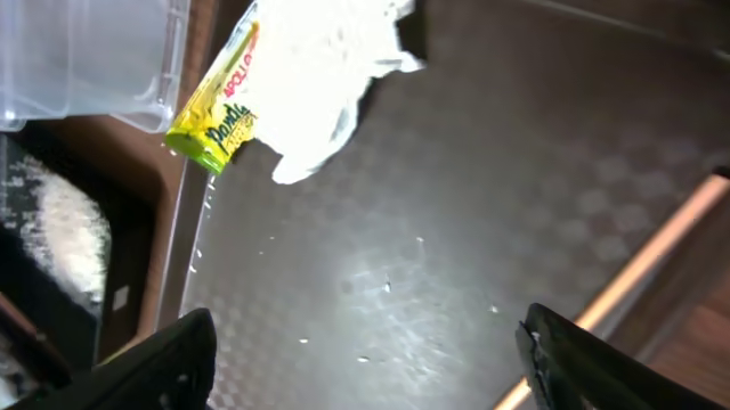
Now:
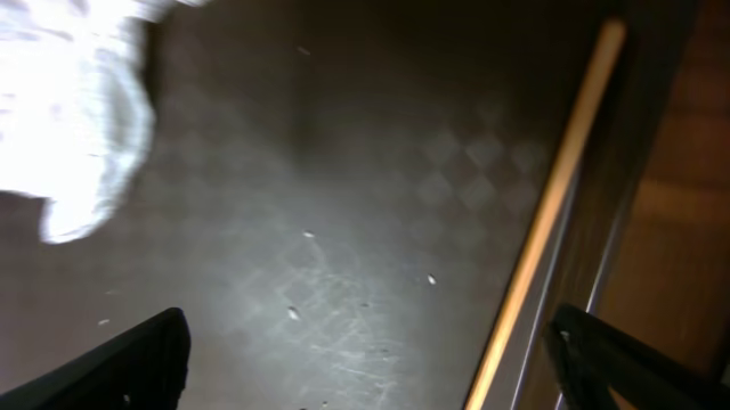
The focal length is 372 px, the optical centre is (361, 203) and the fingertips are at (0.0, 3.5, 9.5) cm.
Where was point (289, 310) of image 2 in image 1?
[386, 284]
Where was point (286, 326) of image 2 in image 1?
[380, 293]
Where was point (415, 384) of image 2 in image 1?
[452, 381]
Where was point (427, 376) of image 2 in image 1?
[462, 380]
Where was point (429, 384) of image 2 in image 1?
[461, 387]
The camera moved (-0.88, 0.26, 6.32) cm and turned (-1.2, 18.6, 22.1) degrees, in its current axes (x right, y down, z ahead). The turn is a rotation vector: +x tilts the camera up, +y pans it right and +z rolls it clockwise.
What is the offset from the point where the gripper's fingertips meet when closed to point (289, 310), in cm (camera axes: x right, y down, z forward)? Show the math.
Same point in image 1: (386, 284)
Lens distortion: small
Corrected for the turn = (386, 284) rotated by (1.2, -18.6, -22.1) degrees = (294, 285)
Shift in y = 285 - 310 = -25 px
Pixels from centre = 285 - 203 = 82 px
Depth = (focal length × move down - pixels from centre × move ahead) / shift = (372 × 0.26 - 82 × 6.32) / (-25) = (96.72 - 518.24) / (-25) = -421.52 / (-25) = 16.9 cm
Right of the camera = (x - centre x) × depth / focal length = (289 - 361) × 16.9 / 372 = -3.3 cm
Down from the camera = (y - centre y) × depth / focal length = (310 - 203) × 16.9 / 372 = 4.9 cm
Offset = (right, down, depth) - fingertips = (-3.3, 4.9, 16.9) - (0.0, 3.5, 9.5) = (-3.3, 1.4, 7.4) cm
Between the fingers? no
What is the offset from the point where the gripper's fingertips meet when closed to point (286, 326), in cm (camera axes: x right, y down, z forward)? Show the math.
Same point in image 1: (380, 293)
Lens distortion: small
Corrected for the turn = (380, 293) rotated by (1.2, -18.6, -22.1) degrees = (292, 296)
Shift in y = 296 - 326 = -30 px
Pixels from centre = 296 - 203 = 93 px
Depth = (focal length × move down - pixels from centre × move ahead) / shift = (372 × 0.26 - 93 × 6.32) / (-30) = (96.72 - 587.76) / (-30) = -491.04 / (-30) = 16.4 cm
Right of the camera = (x - centre x) × depth / focal length = (286 - 361) × 16.4 / 372 = -3.3 cm
Down from the camera = (y - centre y) × depth / focal length = (326 - 203) × 16.4 / 372 = 5.4 cm
Offset = (right, down, depth) - fingertips = (-3.3, 5.4, 16.4) - (0.0, 3.5, 9.5) = (-3.3, 1.9, 6.9) cm
Between the fingers? no
